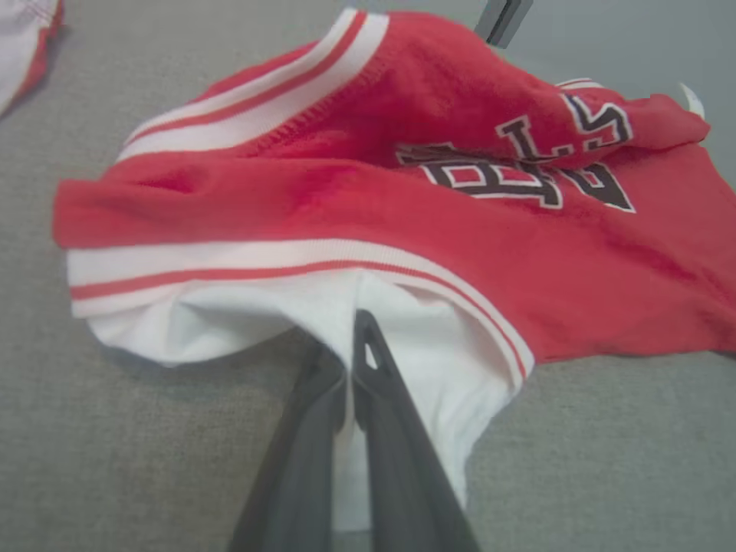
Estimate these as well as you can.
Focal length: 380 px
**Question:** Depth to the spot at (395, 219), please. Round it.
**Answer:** 0.14 meters

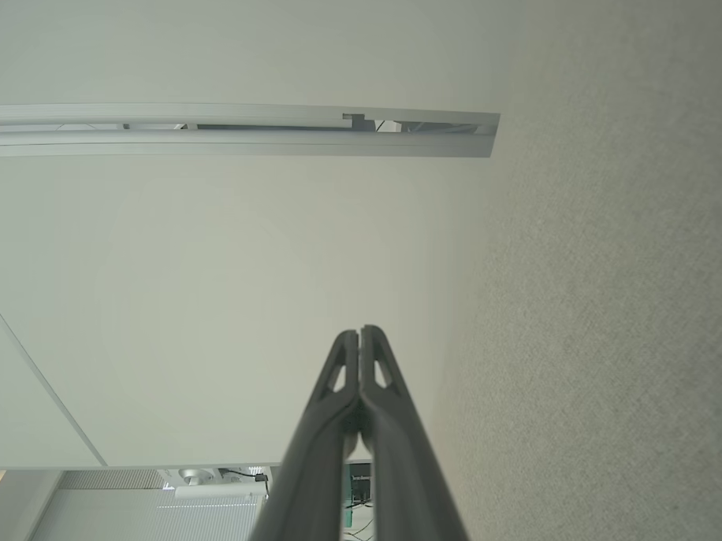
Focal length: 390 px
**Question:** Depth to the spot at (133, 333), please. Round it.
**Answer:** 0.67 meters

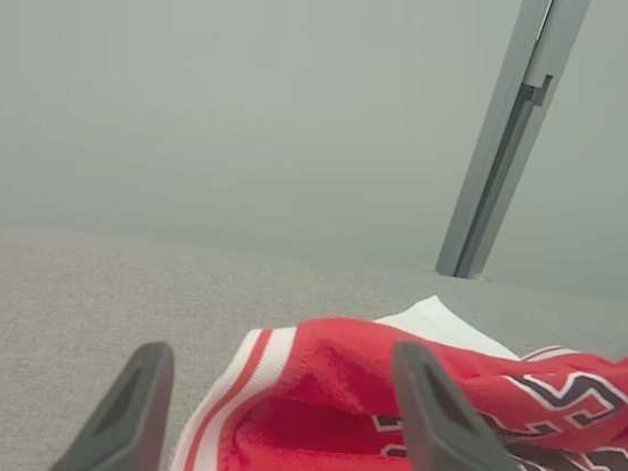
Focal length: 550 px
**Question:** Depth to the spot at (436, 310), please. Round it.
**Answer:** 0.36 meters

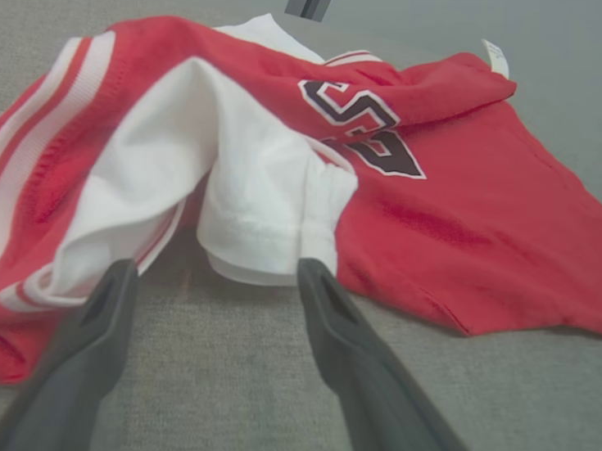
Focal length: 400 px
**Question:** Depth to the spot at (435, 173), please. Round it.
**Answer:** 0.25 meters

